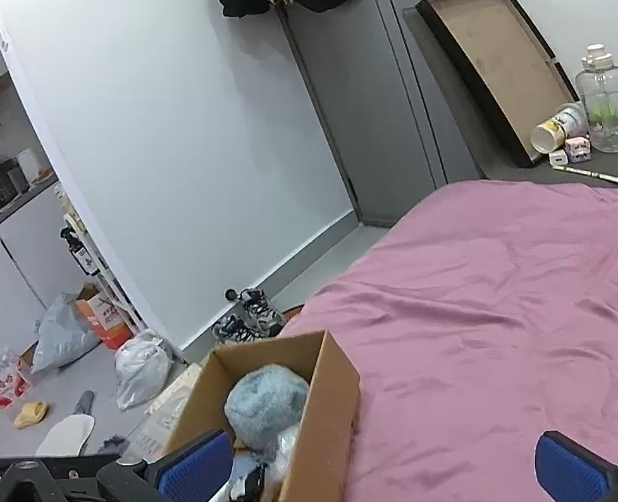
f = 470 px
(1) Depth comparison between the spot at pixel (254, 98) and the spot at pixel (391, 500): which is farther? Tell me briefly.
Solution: The spot at pixel (254, 98) is further.
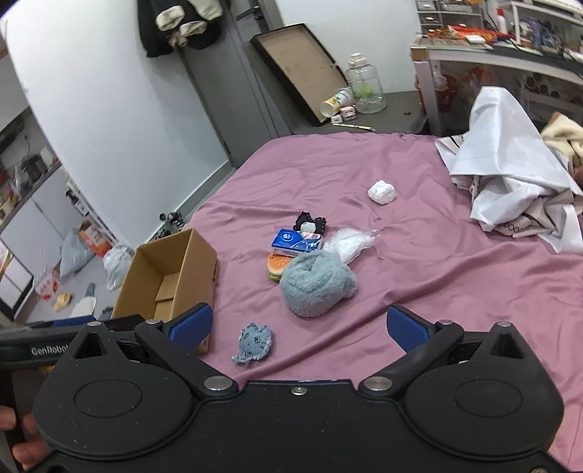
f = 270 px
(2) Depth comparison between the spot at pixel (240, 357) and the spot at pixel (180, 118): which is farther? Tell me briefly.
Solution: The spot at pixel (180, 118) is further.
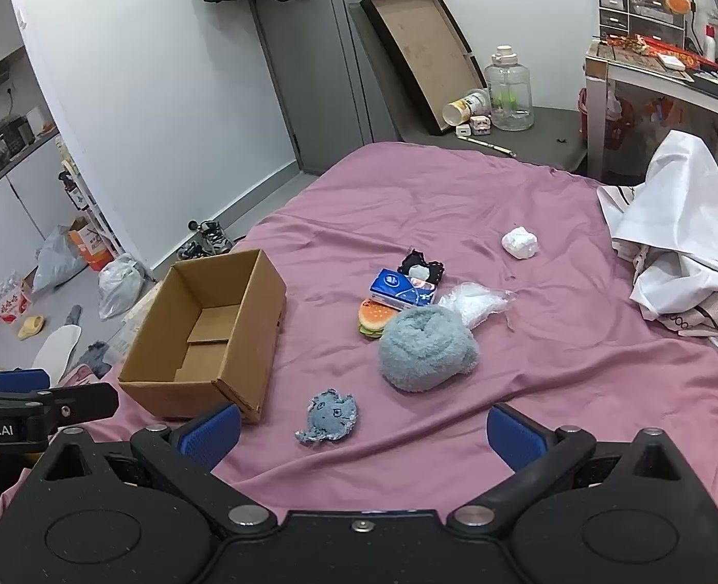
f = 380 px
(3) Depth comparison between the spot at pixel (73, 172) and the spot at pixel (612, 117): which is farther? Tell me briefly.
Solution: The spot at pixel (73, 172) is further.
